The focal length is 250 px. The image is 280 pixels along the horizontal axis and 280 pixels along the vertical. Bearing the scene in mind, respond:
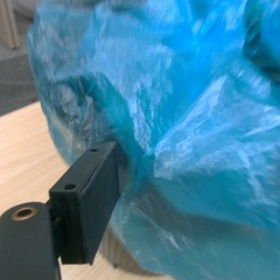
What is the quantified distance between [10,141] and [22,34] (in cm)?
157.6

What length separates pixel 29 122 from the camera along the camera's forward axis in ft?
1.54

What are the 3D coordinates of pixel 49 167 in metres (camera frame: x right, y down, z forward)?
(-0.138, 0.043, 0.417)

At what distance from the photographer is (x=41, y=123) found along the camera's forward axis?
0.47 m

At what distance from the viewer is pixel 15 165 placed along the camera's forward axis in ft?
1.35

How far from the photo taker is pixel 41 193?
1.274ft

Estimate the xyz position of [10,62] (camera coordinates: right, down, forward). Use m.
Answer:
(-0.722, -0.441, 1.548)

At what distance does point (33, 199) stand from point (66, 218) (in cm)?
34.2

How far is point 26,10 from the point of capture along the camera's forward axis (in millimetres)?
1921

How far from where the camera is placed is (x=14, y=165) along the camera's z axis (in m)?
0.41

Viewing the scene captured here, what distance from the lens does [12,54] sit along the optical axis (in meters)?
1.60

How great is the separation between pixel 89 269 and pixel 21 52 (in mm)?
1591

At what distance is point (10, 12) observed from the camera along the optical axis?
1.49 meters

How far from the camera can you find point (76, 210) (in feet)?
0.23

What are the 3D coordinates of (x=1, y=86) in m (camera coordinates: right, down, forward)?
(-0.699, -0.272, 1.404)
